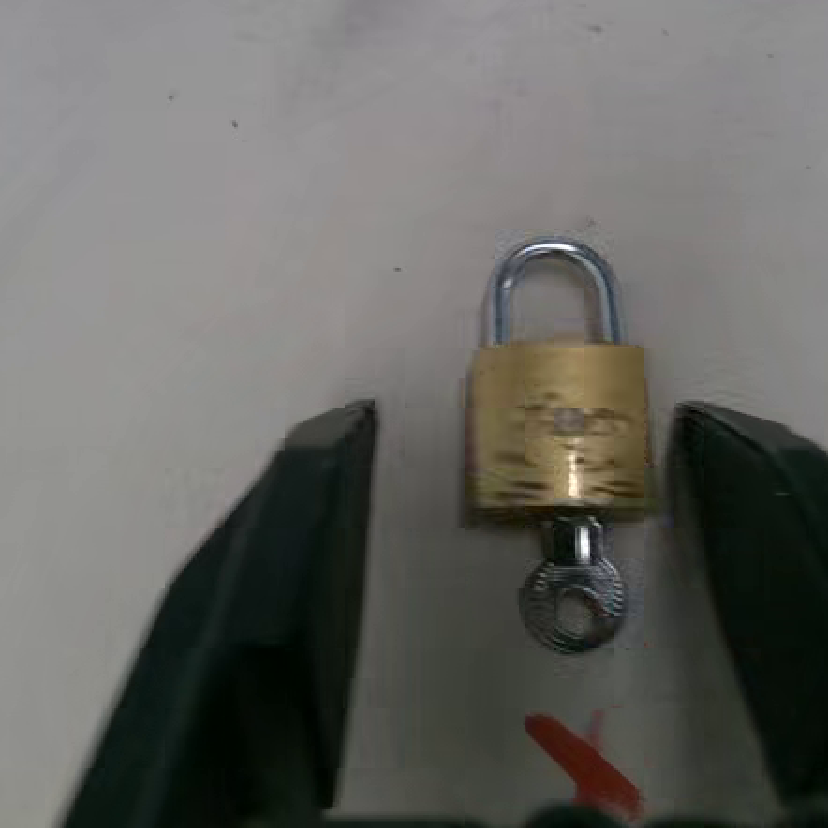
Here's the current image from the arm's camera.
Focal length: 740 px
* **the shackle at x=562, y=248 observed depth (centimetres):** 11
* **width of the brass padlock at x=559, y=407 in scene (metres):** 0.02
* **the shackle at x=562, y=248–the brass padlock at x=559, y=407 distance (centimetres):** 3
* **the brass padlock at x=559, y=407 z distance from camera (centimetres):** 9
